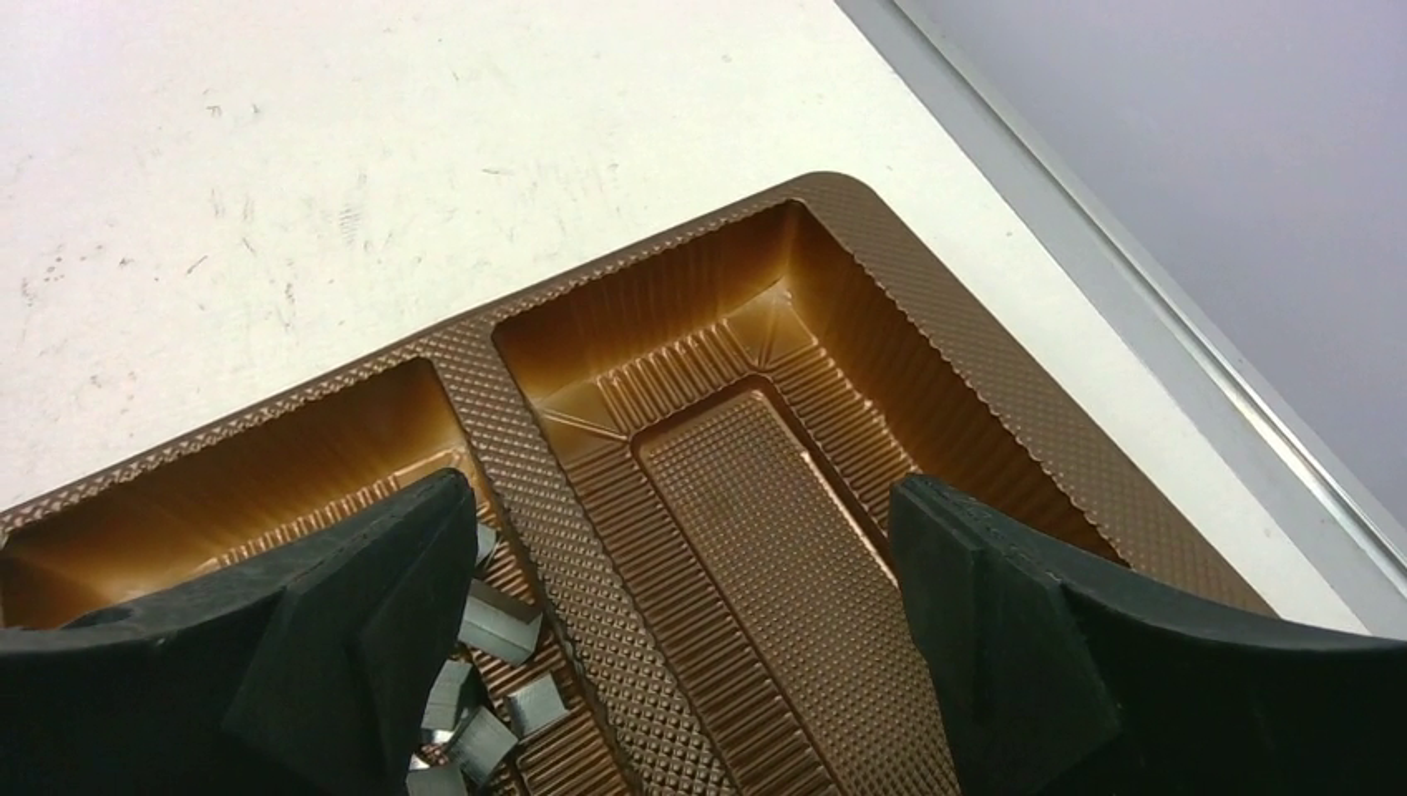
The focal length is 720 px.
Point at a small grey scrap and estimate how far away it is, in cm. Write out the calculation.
Location: (500, 622)
Opposite edges: (488, 652), (511, 597)
Size in the image = sqrt((511 - 488)^2 + (652 - 597)^2) = 60 px
Physical size: about 1.4 cm
Depth = focal length * physical size / size in the image = 720 * 1.4 / 60 = 16.8 cm
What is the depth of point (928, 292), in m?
0.193
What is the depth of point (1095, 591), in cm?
8.3
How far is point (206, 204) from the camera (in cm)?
26.5
